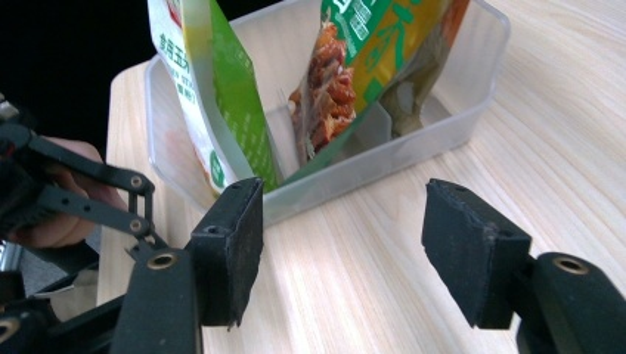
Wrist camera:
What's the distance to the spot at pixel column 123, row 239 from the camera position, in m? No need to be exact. 0.28
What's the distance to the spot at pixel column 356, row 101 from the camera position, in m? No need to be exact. 0.19
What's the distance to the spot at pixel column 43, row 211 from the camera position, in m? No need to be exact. 0.16
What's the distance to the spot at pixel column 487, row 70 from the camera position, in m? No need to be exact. 0.23
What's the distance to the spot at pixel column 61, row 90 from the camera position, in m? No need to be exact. 0.89
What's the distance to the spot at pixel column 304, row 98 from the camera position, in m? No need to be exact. 0.27
